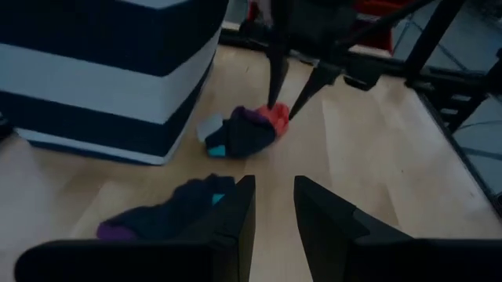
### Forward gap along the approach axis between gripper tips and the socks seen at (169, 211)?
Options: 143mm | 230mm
143mm

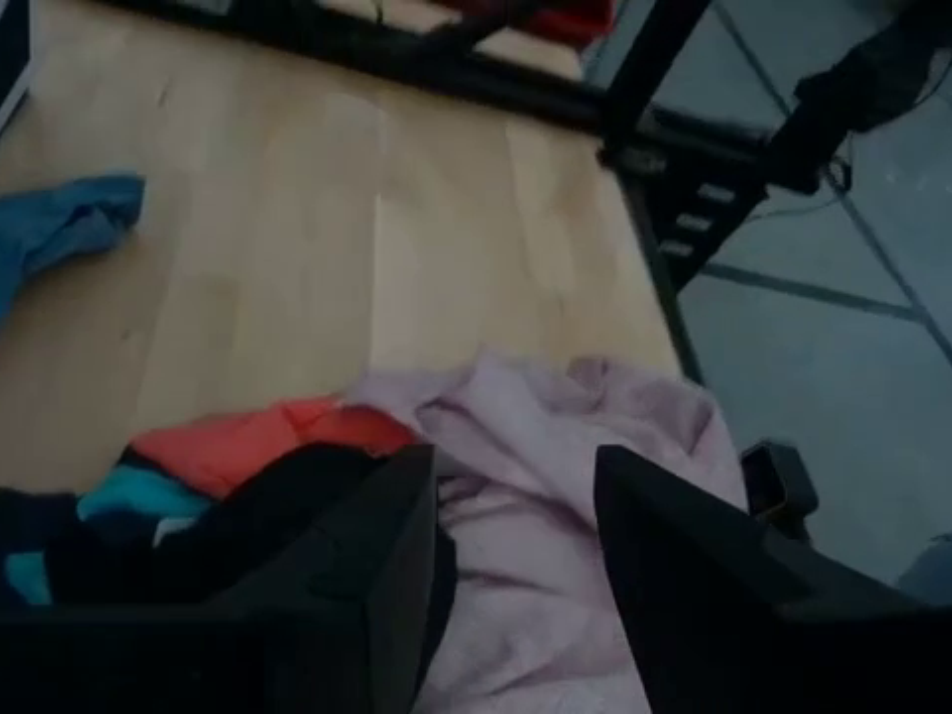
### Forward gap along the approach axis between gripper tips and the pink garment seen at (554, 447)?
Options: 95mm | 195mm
195mm

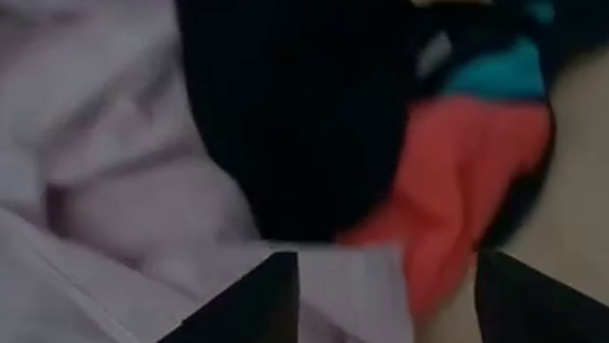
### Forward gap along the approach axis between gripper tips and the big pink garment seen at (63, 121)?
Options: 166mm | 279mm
166mm

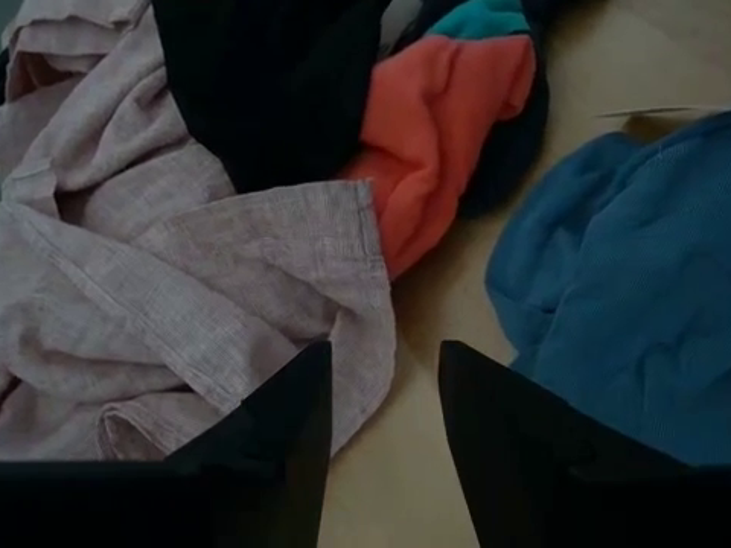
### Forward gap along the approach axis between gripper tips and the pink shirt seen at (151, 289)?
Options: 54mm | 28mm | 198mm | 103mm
103mm

